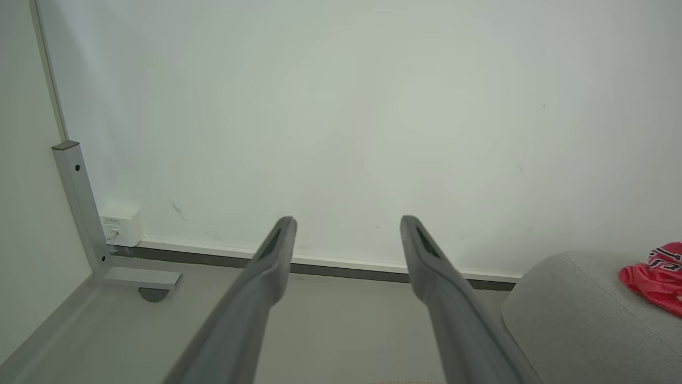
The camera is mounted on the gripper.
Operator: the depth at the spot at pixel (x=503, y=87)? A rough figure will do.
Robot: Approx. 60 cm
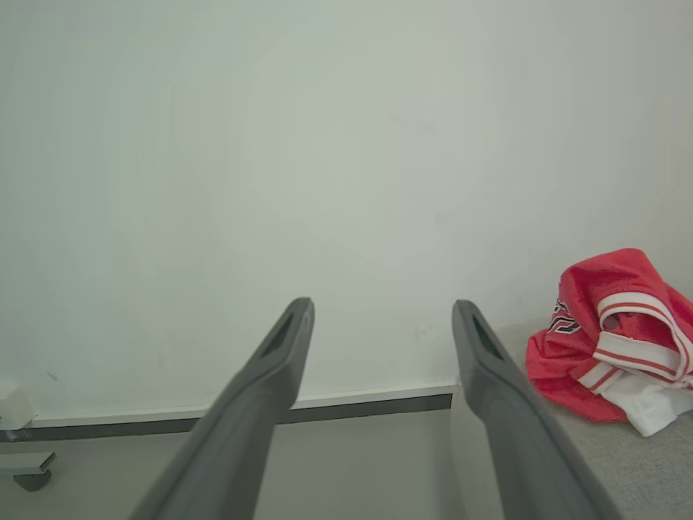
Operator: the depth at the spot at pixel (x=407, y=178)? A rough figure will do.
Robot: Approx. 62 cm
